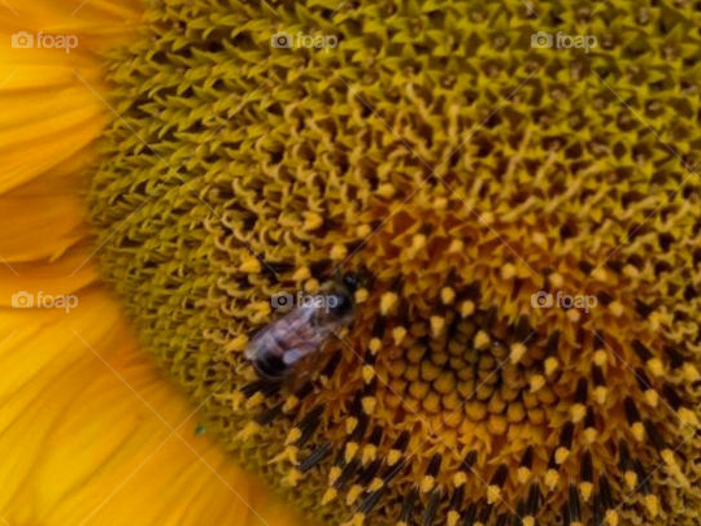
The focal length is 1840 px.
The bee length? It's about 1.4 centimetres long.
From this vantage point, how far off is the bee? Around 18.1 centimetres.
